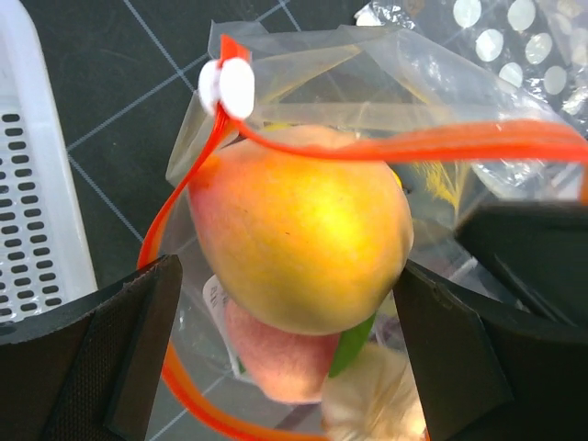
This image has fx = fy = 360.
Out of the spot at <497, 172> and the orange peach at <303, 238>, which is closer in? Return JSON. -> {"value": "orange peach at <303, 238>"}
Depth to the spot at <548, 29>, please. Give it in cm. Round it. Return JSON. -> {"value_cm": 37}
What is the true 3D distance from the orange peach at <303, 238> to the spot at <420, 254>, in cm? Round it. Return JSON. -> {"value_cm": 27}
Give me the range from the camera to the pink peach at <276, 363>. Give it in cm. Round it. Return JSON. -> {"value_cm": 15}
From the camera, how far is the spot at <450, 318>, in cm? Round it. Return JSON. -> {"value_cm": 10}
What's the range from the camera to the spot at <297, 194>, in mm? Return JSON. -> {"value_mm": 113}
